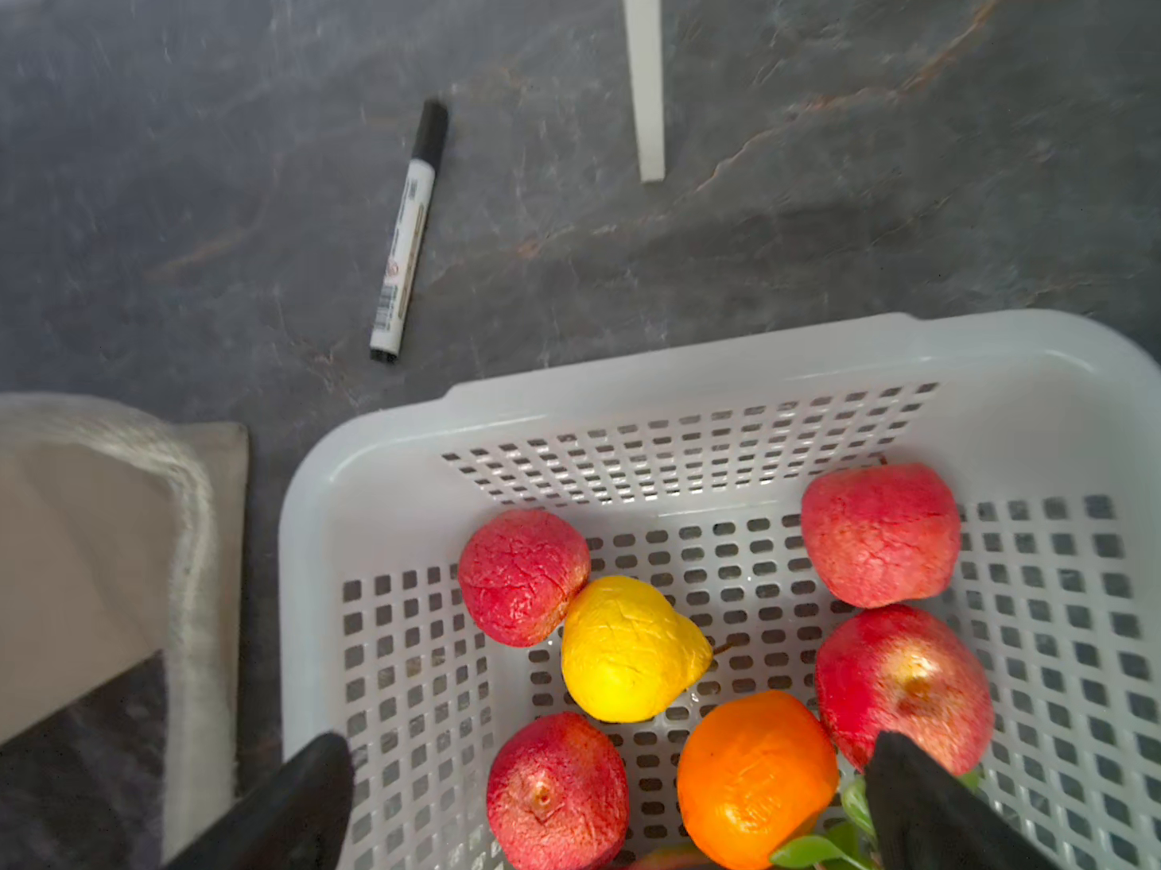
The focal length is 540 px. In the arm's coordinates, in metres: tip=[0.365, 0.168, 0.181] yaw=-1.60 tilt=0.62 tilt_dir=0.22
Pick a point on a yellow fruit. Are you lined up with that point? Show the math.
Yellow fruit: pixel (627, 648)
Going straight down, the gripper lands at: (654, 641)
Gap right in the picture ≈ -0.010 m
Gap up in the picture ≈ -0.001 m
Picture right, in the arm's axes = (cos(yaw), sin(yaw)) = (cos(-1.60), sin(-1.60)) = (-0.029, -1.000)
Picture up, in the arm's axes = (-sin(yaw), cos(yaw)) = (1.000, -0.029)
Move = gap right × picture right + gap up × picture up = -0.010 × (-0.029, -1.000) + (-0.001) × (1.000, -0.029) = (-0.001, 0.010) m
Target = tip + move = (0.365, 0.168) + (-0.001, 0.010) = (0.364, 0.178) m
Length of the move = √((-0.001)² + 0.010²) = 0.010 m
Lined up (within 0.02 m)? 0.010 < 0.02, so yes
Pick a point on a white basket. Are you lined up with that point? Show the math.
White basket: pixel (704, 364)
Going straight down, the gripper lands at: (654, 641)
Gap right in the picture ≈ 0.021 m
Gap up in the picture ≈ 0.086 m
Picture right, in the arm's axes = (cos(yaw), sin(yaw)) = (cos(-1.60), sin(-1.60)) = (-0.029, -1.000)
Picture up, in the arm's axes = (-sin(yaw), cos(yaw)) = (1.000, -0.029)
Move = gap right × picture right + gap up × picture up = 0.021 × (-0.029, -1.000) + 0.086 × (1.000, -0.029) = (0.085, -0.023) m
Target = tip + move = (0.365, 0.168) + (0.085, -0.023) = (0.450, 0.145) m
Length of the move = √(0.085² + (-0.023)²) = 0.088 m
Lined up (within 0.02 m)? 0.088 ≥ 0.02, so no
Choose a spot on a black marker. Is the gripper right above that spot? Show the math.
Black marker: pixel (406, 231)
Going straight down, the gripper lands at: (654, 641)
Gap right in the picture ≈ -0.132 m
Gap up in the picture ≈ 0.188 m
Picture right, in the arm's axes = (cos(yaw), sin(yaw)) = (cos(-1.60), sin(-1.60)) = (-0.029, -1.000)
Picture up, in the arm's axes = (-sin(yaw), cos(yaw)) = (1.000, -0.029)
Move = gap right × picture right + gap up × picture up = -0.132 × (-0.029, -1.000) + 0.188 × (1.000, -0.029) = (0.192, 0.127) m
Target = tip + move = (0.365, 0.168) + (0.192, 0.127) = (0.557, 0.295) m
Length of the move = √(0.192² + 0.127²) = 0.230 m
Lined up (within 0.02 m)? 0.230 ≥ 0.02, so no
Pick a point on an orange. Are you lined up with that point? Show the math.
Orange: pixel (754, 779)
Going straight down, the gripper lands at: (654, 641)
Gap right in the picture ≈ 0.035 m
Gap up in the picture ≈ -0.041 m
Picture right, in the arm's axes = (cos(yaw), sin(yaw)) = (cos(-1.60), sin(-1.60)) = (-0.029, -1.000)
Picture up, in the arm's axes = (-sin(yaw), cos(yaw)) = (1.000, -0.029)
Move = gap right × picture right + gap up × picture up = 0.035 × (-0.029, -1.000) + (-0.041) × (1.000, -0.029) = (-0.042, -0.034) m
Target = tip + move = (0.365, 0.168) + (-0.042, -0.034) = (0.323, 0.134) m
Length of the move = √((-0.042)² + (-0.034)²) = 0.054 m
Lined up (within 0.02 m)? 0.054 ≥ 0.02, so no
